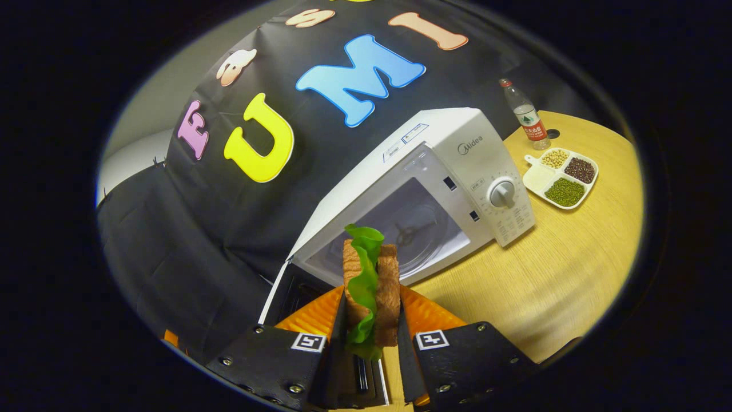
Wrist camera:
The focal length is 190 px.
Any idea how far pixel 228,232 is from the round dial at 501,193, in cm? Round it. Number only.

102

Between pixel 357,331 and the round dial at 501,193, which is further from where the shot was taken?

round dial at 501,193

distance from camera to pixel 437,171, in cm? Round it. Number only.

19

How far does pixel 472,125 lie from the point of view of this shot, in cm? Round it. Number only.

15

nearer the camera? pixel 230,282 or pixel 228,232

pixel 228,232

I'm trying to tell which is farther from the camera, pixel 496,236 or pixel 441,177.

pixel 496,236

